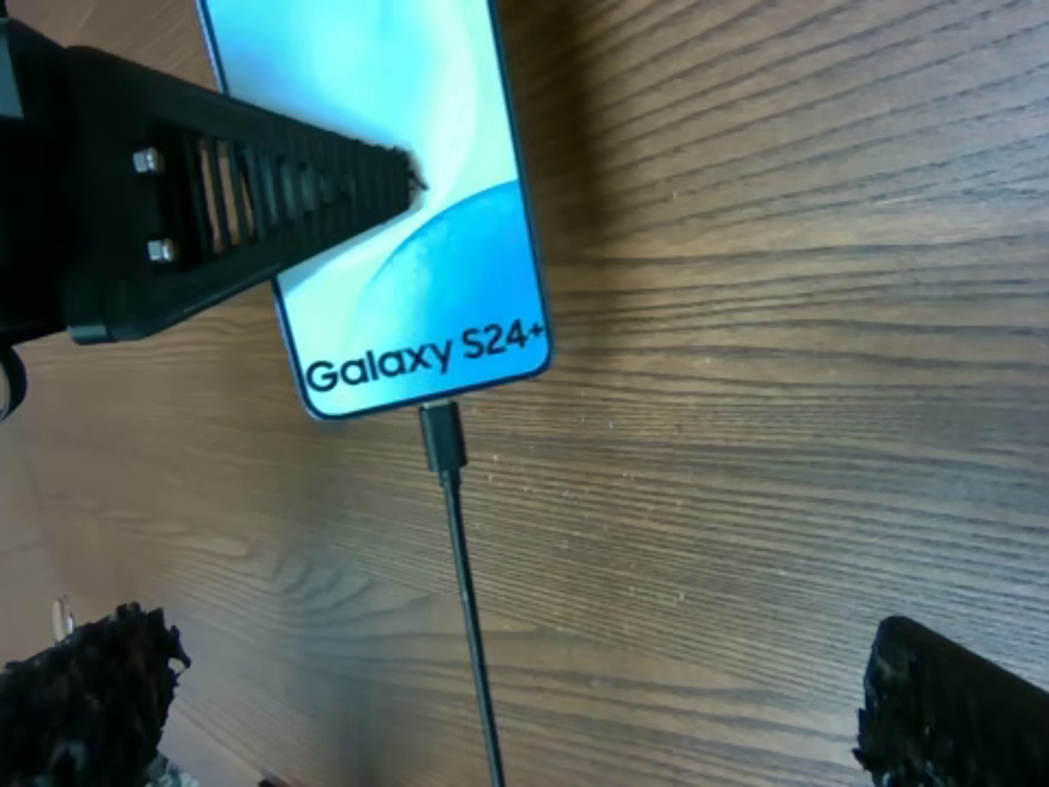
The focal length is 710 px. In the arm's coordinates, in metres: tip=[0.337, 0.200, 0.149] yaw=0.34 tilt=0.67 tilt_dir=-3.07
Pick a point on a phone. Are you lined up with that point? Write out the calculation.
Phone: at (414, 307)
Going straight down, the gripper lands at: (845, 401)
Offset right in the picture ≈ -0.096 m
Offset up in the picture ≈ 0.030 m
Picture right, in the arm's axes = (cos(yaw), sin(yaw)) = (cos(0.34), sin(0.34)) = (0.943, 0.333)
Picture up, in the arm's axes = (-sin(yaw), cos(yaw)) = (-0.333, 0.943)
Move = offset right * picture right + offset up * picture up = -0.096 * (0.943, 0.333) + 0.030 * (-0.333, 0.943) = (-0.101, -0.004) m
New position = tip + move = (0.337, 0.200) + (-0.101, -0.004) = (0.236, 0.196) m
Length of the move = sqrt((-0.101)^2 + (-0.004)^2) = 0.101 m
Lined up (within 0.02 m)? 0.101 >= 0.02, so no
